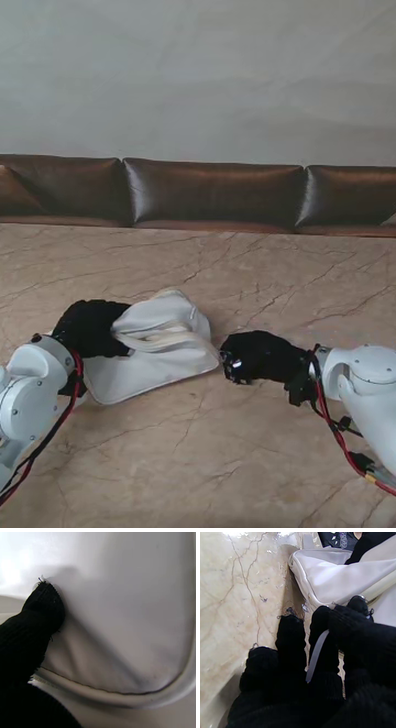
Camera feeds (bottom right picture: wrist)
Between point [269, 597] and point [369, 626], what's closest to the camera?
Point [369, 626]
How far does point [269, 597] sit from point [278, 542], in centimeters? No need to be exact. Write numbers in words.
Fourteen centimetres
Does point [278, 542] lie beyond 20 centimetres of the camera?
Yes
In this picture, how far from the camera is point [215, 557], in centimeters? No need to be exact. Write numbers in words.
Thirteen centimetres
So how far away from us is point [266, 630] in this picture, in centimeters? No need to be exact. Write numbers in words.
Seventeen centimetres
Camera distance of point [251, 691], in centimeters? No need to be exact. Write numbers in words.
Nine centimetres
